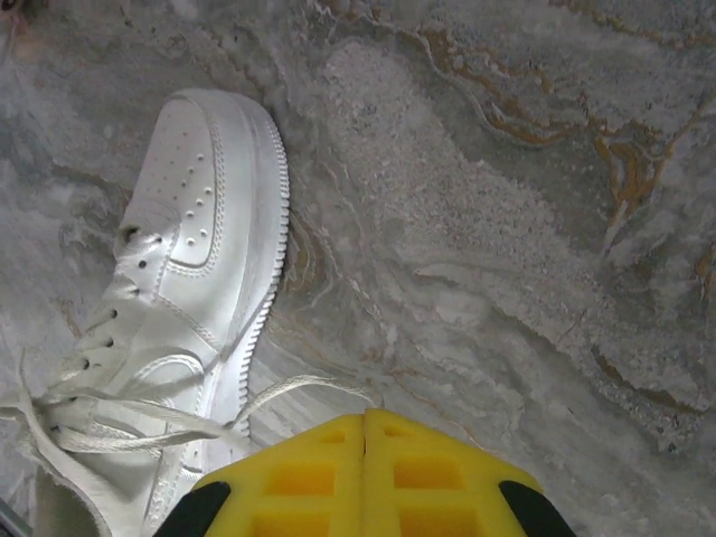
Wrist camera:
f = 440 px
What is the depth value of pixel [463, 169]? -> about 197 mm
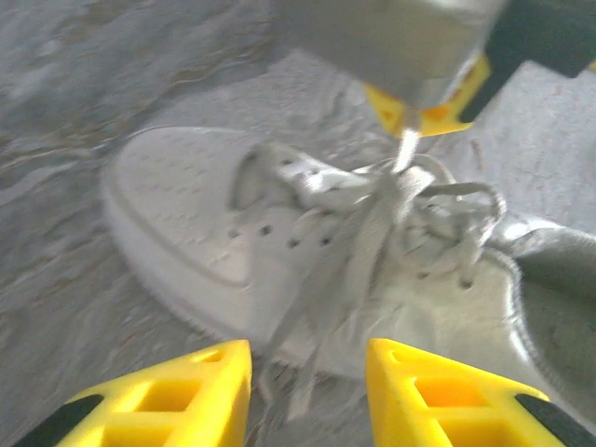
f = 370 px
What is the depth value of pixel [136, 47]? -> about 267 mm
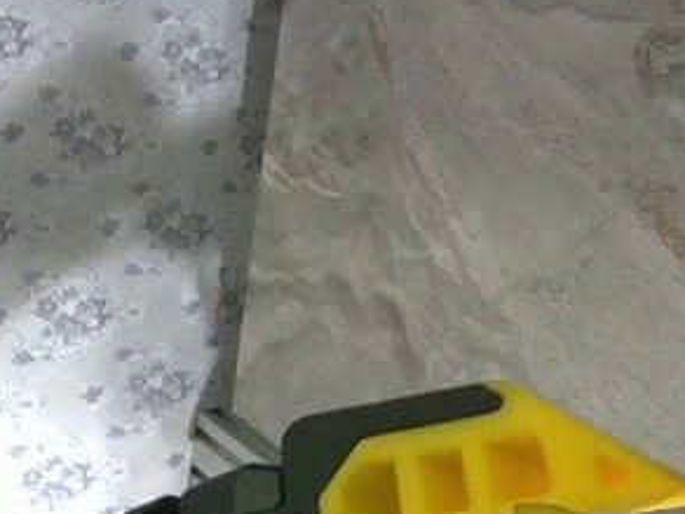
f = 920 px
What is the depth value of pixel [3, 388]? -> about 630 mm
